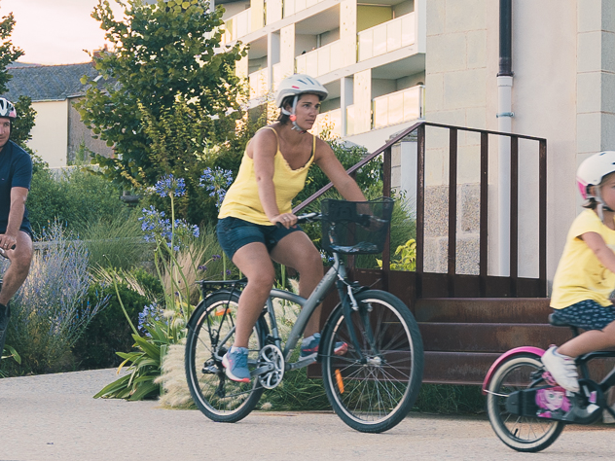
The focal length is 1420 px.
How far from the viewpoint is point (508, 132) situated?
32.2 feet

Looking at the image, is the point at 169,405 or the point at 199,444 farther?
the point at 169,405

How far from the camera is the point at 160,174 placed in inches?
1004

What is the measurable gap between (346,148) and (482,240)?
3318 centimetres

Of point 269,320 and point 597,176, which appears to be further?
point 269,320

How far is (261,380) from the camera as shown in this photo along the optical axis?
7.28 m

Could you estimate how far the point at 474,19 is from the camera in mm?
10133

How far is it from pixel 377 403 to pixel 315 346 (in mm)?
425

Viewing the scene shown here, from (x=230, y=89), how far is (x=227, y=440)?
2085 centimetres

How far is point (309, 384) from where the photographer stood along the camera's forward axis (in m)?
8.03

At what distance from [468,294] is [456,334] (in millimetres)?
1254

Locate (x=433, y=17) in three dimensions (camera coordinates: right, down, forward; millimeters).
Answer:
(939, -1592, 10468)

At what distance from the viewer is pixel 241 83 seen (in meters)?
28.2

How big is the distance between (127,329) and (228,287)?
5088 mm

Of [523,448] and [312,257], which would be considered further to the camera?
[312,257]

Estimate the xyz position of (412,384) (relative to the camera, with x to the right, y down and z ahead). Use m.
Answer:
(0.49, 0.72, 6.63)

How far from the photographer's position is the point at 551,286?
977 cm

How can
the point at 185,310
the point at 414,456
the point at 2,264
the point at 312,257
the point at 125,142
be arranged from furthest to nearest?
the point at 125,142
the point at 2,264
the point at 185,310
the point at 312,257
the point at 414,456

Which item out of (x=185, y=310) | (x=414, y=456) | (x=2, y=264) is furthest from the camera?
(x=2, y=264)

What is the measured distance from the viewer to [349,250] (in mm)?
6909

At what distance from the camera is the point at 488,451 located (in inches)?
236

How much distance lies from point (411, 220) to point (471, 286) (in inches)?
346

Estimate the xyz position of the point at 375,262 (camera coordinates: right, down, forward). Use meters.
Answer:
(0.47, 0.22, 9.89)
